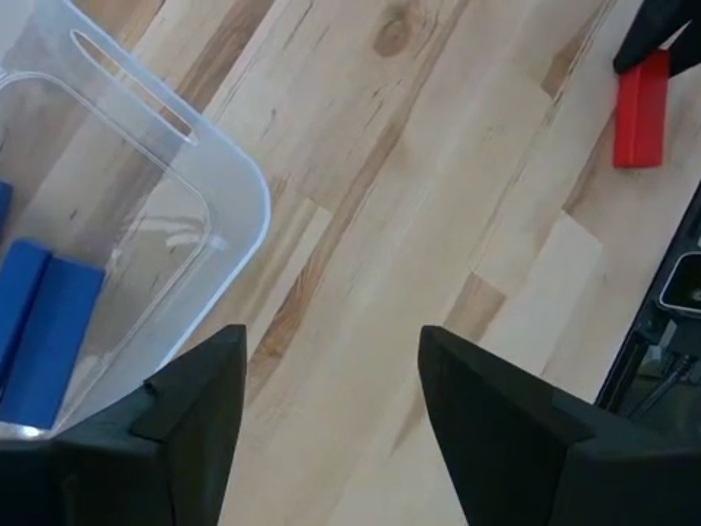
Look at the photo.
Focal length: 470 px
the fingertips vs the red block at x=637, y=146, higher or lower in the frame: lower
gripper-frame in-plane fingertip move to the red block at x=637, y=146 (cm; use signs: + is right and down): 21.5, -2.5
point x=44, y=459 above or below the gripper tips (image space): below
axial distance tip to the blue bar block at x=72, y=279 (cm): 10.0
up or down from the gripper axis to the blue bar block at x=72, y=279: down
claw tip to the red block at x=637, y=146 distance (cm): 31.2
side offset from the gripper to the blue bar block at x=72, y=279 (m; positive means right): -0.112
